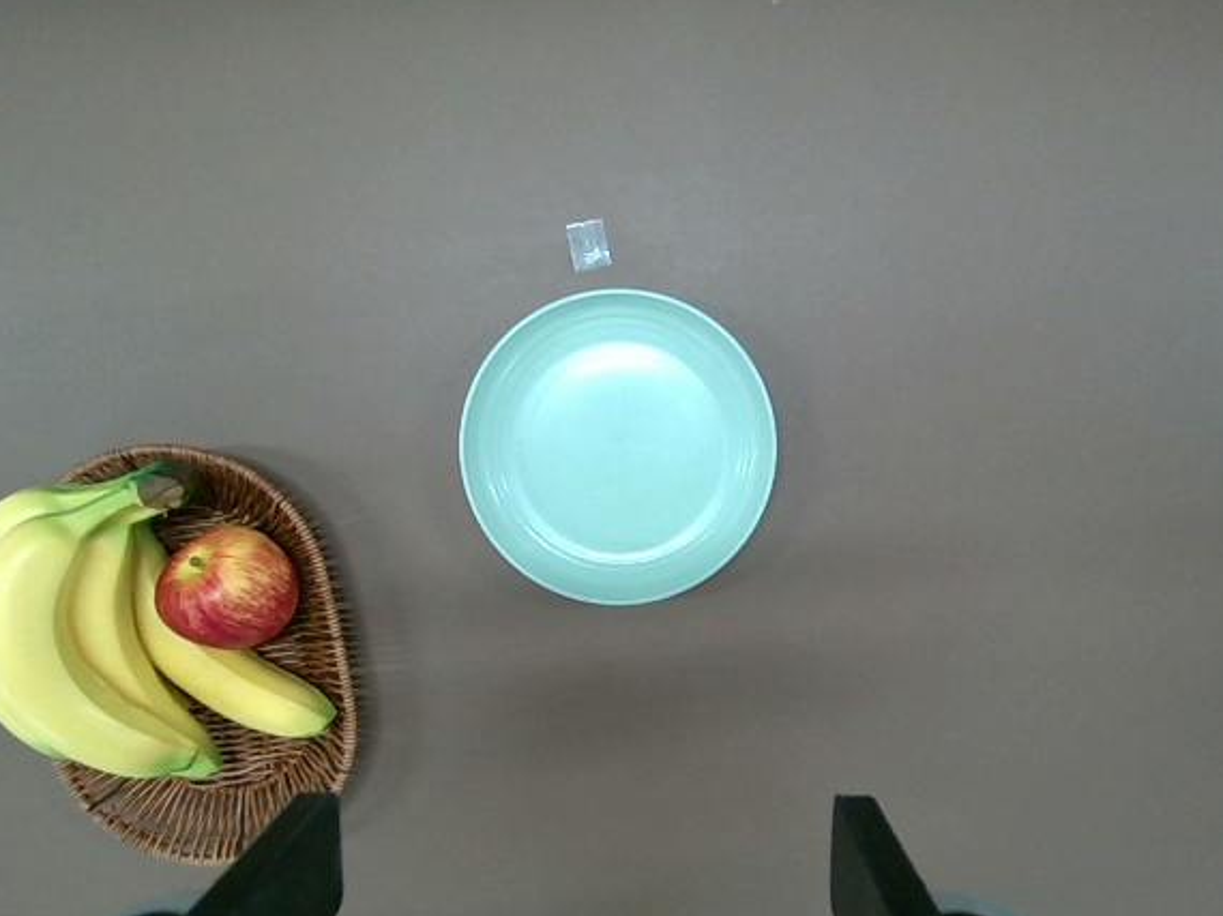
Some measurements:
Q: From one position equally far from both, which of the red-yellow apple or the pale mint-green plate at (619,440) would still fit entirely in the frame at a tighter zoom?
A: The red-yellow apple
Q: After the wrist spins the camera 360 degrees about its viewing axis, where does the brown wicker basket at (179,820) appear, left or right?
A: Left
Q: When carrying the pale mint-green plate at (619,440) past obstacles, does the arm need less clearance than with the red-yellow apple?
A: No
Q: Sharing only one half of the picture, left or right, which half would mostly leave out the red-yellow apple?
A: Right
